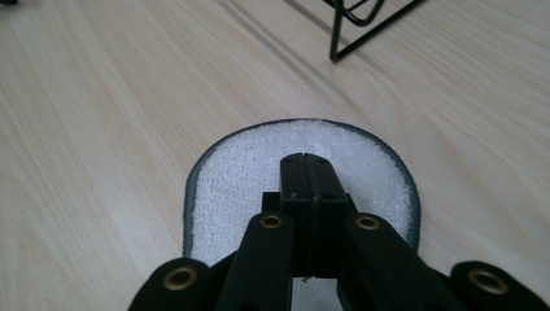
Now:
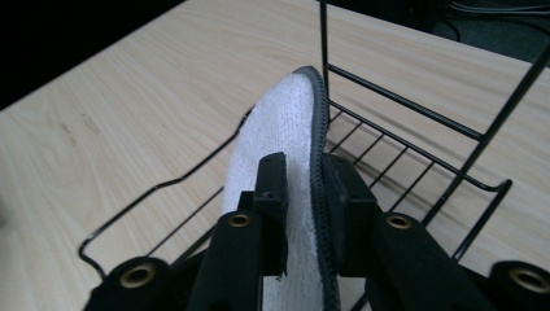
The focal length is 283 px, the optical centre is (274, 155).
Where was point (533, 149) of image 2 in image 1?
out of view
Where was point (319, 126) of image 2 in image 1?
moved
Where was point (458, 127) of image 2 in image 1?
out of view
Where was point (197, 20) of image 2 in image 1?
out of view
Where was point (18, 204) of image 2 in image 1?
out of view
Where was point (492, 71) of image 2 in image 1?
out of view
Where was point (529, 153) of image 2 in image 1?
out of view
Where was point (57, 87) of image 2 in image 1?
out of view
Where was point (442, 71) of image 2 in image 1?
out of view
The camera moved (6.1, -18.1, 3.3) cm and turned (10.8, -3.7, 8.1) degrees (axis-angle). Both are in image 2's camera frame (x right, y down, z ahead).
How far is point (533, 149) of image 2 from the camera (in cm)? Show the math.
In image 1: out of view, so can't triangulate
Estimated depth ≈ 20.0 cm
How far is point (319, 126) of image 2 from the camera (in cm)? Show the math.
In image 1: it moved, so can't triangulate
Estimated depth ≈ 11.1 cm
